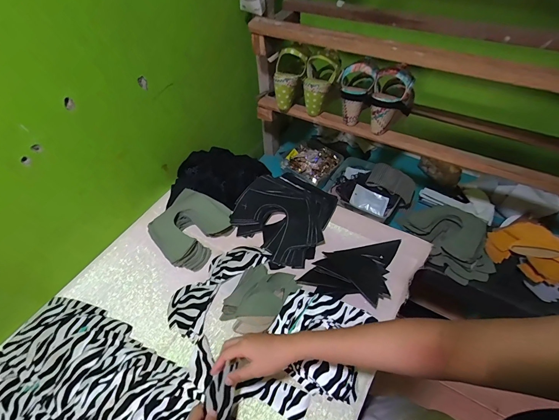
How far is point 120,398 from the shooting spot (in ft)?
1.587

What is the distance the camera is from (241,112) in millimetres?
935

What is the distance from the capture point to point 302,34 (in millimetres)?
694

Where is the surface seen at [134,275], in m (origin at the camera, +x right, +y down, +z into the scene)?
(-0.310, 0.141, 0.643)

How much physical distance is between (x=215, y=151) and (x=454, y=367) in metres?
0.718

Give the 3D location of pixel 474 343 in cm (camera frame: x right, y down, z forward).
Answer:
(20.0, 13.7, 31.3)

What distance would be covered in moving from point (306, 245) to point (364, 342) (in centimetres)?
28.9

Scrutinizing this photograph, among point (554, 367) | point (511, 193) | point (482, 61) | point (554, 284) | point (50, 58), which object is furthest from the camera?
point (511, 193)

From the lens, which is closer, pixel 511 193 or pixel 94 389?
pixel 94 389

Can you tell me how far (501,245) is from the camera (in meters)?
0.795

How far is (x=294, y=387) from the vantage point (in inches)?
19.75

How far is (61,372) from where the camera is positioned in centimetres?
50.6

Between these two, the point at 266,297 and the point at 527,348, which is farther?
the point at 266,297

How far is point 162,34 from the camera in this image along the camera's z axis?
0.640 m

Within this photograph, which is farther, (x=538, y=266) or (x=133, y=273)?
(x=538, y=266)

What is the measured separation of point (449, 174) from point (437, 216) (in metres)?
0.174

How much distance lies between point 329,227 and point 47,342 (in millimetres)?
598

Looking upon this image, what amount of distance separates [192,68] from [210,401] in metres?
0.697

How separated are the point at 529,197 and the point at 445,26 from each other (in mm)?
517

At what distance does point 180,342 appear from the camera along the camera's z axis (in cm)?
55.1

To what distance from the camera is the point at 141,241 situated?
697 millimetres

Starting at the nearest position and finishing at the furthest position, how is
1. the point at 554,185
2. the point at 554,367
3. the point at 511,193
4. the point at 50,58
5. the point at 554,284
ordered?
the point at 554,367, the point at 50,58, the point at 554,185, the point at 554,284, the point at 511,193

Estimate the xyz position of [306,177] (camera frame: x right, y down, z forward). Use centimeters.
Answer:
(8.2, -9.9, 94.1)
